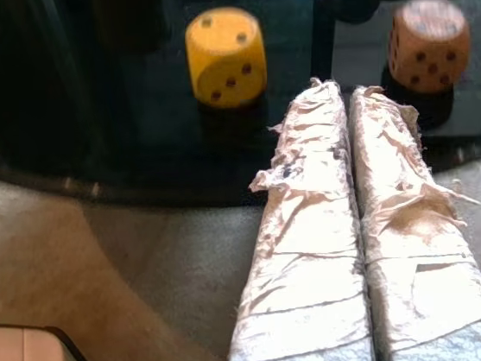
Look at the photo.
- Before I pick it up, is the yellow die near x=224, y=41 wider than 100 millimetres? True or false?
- False.
